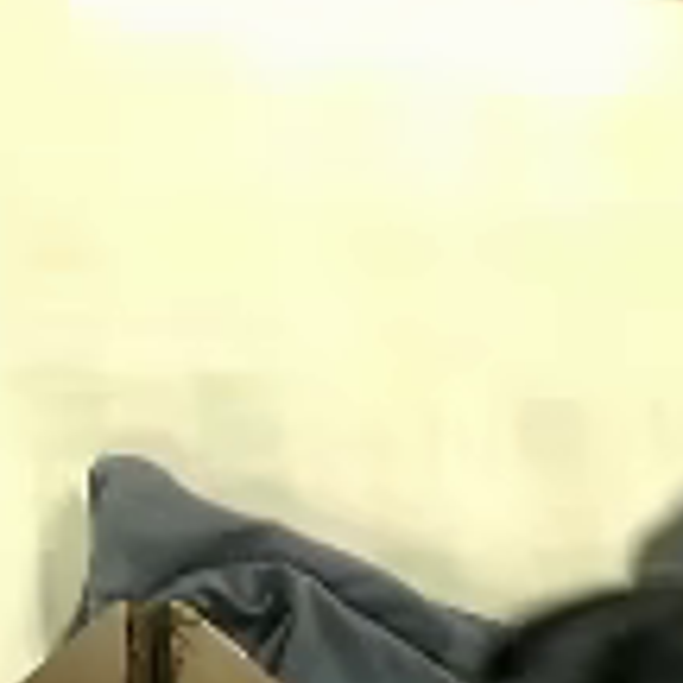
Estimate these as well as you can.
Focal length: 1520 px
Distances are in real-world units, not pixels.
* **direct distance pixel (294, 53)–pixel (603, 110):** 6.7 in.
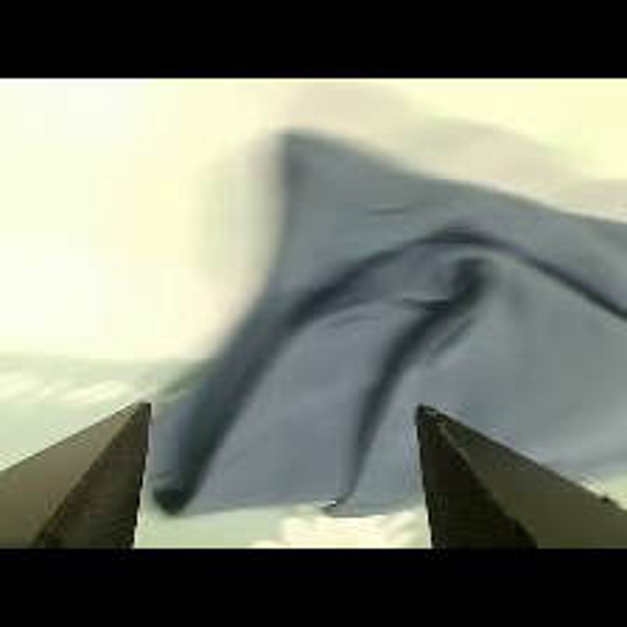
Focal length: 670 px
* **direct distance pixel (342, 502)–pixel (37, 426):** 6.6 in.
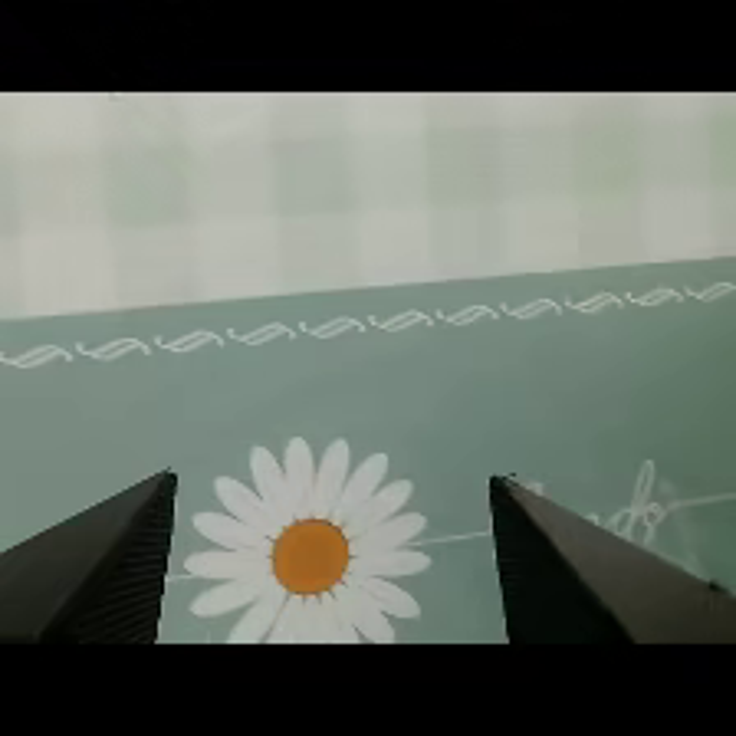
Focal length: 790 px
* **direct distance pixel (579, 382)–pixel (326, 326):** 5.3 in.
